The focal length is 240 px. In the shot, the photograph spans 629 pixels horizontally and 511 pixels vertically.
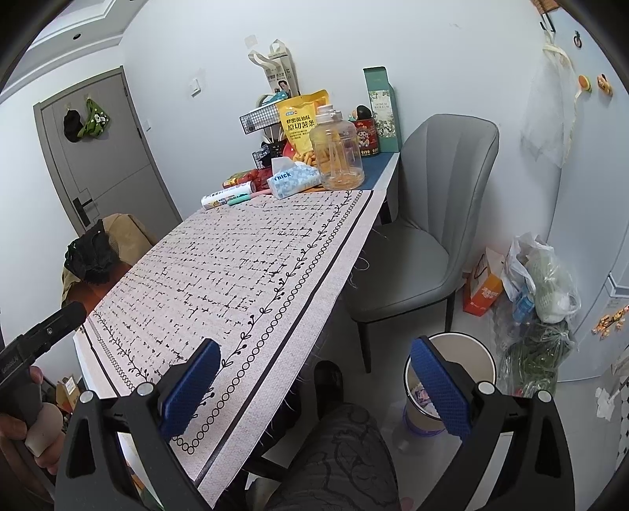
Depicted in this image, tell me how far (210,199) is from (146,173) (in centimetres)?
158.4

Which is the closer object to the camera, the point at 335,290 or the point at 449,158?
the point at 335,290

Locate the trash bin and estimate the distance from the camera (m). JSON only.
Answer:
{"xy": [467, 354], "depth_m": 0.559}

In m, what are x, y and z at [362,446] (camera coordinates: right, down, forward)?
(0.077, 0.286, 0.307)

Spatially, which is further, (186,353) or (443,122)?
(443,122)

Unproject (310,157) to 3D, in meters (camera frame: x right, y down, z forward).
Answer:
(-0.017, -0.387, 0.783)

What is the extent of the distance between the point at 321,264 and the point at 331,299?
8.8 centimetres

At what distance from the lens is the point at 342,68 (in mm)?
766

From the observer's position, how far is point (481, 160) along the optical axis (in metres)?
0.475

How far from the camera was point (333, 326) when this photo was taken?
1.223m

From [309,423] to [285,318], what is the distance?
2.670 feet

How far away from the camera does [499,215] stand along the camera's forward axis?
874 millimetres

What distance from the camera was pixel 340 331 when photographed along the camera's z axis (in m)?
1.192

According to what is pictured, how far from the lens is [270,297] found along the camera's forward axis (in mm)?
373

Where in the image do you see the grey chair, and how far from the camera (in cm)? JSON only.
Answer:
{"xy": [432, 220], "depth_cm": 87.7}

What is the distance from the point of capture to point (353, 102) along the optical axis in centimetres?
86.9

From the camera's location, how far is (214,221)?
27.96 inches

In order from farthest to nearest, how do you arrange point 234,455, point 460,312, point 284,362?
1. point 460,312
2. point 284,362
3. point 234,455

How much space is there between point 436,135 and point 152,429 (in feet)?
3.247
